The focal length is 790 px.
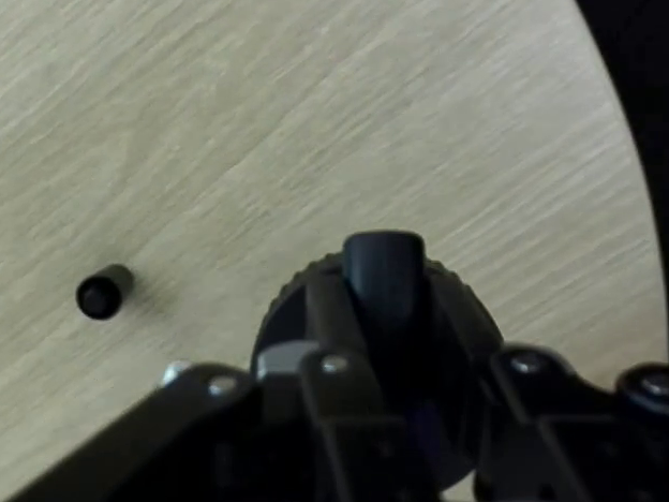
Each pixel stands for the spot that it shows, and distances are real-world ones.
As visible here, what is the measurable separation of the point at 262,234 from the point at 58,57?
0.11m

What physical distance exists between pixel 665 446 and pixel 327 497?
0.06 m

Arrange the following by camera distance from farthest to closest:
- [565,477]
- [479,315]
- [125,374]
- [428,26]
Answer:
[125,374] → [428,26] → [479,315] → [565,477]

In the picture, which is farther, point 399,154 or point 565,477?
point 399,154

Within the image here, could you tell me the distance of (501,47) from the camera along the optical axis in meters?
0.30

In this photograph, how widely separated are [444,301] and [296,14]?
0.17 m

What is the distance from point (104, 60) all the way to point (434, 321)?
0.657 feet

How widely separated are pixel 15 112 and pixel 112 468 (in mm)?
248

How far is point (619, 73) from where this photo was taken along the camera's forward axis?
1067 millimetres

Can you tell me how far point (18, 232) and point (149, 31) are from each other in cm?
10.0

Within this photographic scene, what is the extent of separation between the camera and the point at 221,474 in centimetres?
11.8

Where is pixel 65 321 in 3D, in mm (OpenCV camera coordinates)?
(-115, 30, 326)

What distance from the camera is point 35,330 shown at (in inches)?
12.88

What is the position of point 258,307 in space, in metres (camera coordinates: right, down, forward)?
(-0.032, 0.023, 0.324)

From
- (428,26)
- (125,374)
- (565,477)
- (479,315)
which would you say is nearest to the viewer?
(565,477)

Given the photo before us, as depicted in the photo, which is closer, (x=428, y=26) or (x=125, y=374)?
(x=428, y=26)

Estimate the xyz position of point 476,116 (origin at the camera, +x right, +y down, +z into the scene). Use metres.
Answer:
(0.053, -0.051, 0.306)

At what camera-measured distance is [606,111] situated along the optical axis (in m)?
0.30

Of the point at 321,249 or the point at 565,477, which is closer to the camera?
the point at 565,477

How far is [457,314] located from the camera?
0.15 meters

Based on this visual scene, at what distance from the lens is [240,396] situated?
0.389 ft

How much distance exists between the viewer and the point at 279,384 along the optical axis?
12.9 cm

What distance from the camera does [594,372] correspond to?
32.8 cm
